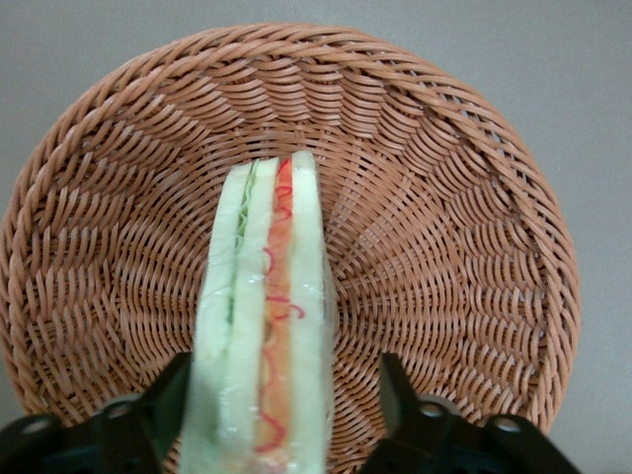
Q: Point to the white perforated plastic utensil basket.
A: I can't find the white perforated plastic utensil basket in this picture.
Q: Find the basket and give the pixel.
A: 444,197
